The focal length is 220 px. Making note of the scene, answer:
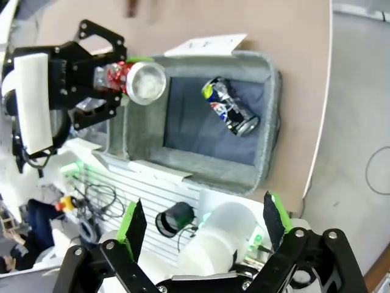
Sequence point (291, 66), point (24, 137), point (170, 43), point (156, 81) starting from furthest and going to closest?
point (170, 43), point (291, 66), point (156, 81), point (24, 137)

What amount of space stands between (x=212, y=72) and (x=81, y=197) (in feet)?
2.78

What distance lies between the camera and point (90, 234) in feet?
3.10

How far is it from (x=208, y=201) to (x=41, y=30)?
1112mm

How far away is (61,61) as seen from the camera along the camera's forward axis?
0.18 metres

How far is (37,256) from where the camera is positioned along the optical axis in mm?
1720

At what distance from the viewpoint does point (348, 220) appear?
1036mm

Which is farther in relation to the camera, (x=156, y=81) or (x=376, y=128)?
(x=376, y=128)

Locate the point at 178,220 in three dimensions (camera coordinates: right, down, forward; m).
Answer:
(-0.047, 0.202, 0.630)

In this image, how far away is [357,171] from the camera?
993 mm

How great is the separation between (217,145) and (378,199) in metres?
1.15

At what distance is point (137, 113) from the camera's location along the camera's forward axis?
465 mm

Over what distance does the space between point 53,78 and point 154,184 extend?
1.912 ft

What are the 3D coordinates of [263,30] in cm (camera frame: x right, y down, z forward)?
(13.4, -23.7, 38.0)

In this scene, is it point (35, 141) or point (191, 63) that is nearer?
point (35, 141)

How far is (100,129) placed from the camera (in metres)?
0.61

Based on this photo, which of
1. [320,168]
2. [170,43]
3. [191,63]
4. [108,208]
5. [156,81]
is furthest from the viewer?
[320,168]

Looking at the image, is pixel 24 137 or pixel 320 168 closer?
pixel 24 137

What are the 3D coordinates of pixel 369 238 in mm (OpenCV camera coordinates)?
(1053, 526, 968)

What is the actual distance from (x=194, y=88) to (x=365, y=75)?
3.398 feet

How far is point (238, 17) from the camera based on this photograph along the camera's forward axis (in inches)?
15.61

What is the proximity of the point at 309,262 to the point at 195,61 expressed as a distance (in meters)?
0.40

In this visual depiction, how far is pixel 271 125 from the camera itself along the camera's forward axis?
31.3 centimetres
